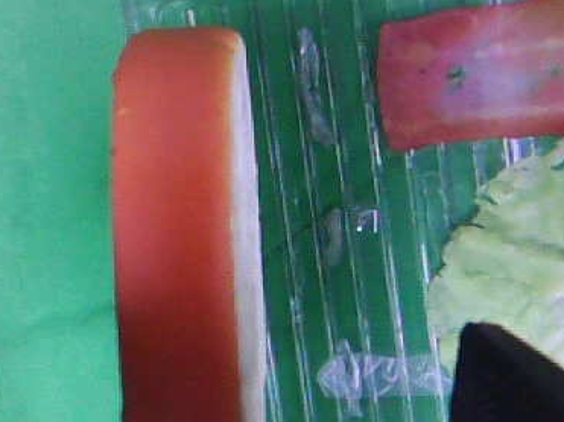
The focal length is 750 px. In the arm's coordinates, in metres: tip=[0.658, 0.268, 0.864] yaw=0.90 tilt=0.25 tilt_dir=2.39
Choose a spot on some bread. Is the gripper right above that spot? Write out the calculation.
Bread: at (186, 293)
Where the gripper would land: (218, 380)
Error right in the picture: about -0.006 m
Error up in the picture: about 0.017 m
Picture right, in the arm's axes = (cos(yaw), sin(yaw)) = (cos(0.90), sin(0.90)) = (0.622, 0.783)
Picture up, in the arm's axes = (-sin(yaw), cos(yaw)) = (-0.783, 0.622)
Move = error right * picture right + error up * picture up = -0.006 * (0.622, 0.783) + 0.017 * (-0.783, 0.622) = (-0.017, 0.006) m
New position = tip + move = (0.658, 0.268) + (-0.017, 0.006) = (0.641, 0.274) m
Distance to move = sqrt((-0.017)^2 + 0.006^2) = 0.018 m
Lined up (within 0.02 m)? 0.018 < 0.02, so yes
